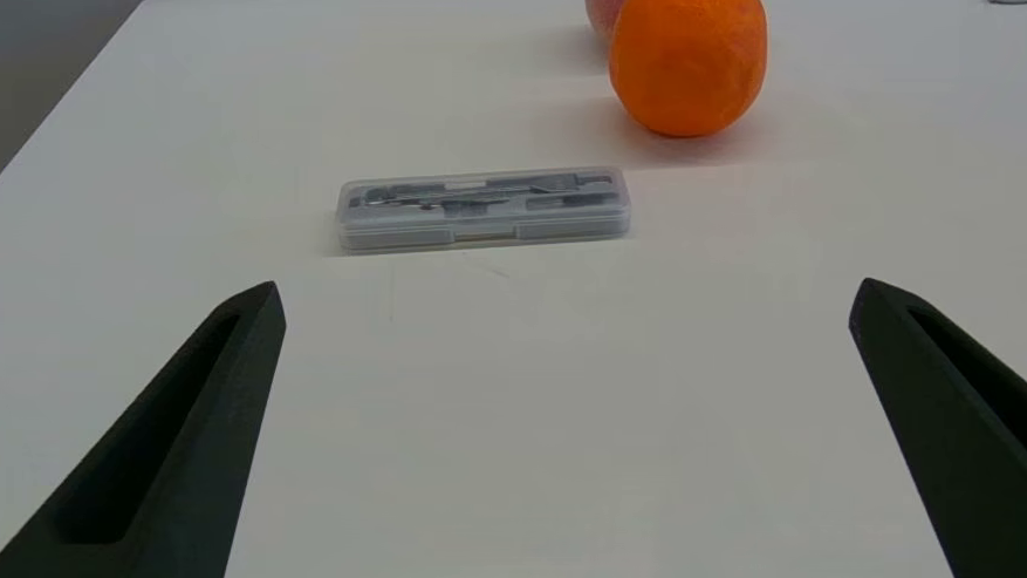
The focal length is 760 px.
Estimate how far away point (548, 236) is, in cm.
32.7
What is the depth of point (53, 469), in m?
0.249
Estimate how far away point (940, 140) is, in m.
0.376
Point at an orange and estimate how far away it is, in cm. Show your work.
Pixel: (689, 54)
Edge pixels: (610, 52), (766, 52)
Span in pixels = 766 − 610 = 156 px
Real span ≈ 7.2 cm
Distance from the camera = focal length × real span ÷ span in pixels = 760 × 7.2 ÷ 156 = 35.1 cm
